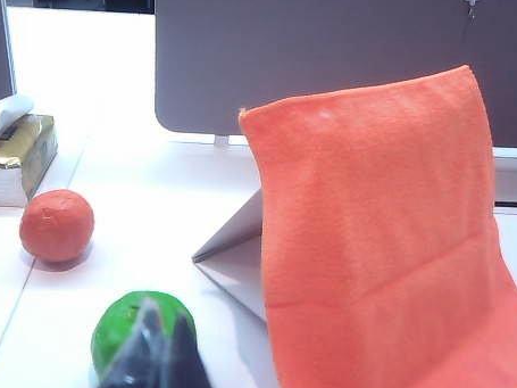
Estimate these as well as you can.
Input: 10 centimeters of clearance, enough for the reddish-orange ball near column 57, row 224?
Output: Yes.
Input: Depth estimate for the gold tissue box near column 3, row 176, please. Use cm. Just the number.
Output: 59.4
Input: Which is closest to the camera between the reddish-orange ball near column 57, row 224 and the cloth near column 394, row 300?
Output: cloth
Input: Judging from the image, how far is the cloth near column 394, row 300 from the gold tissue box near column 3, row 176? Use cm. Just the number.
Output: 43.4
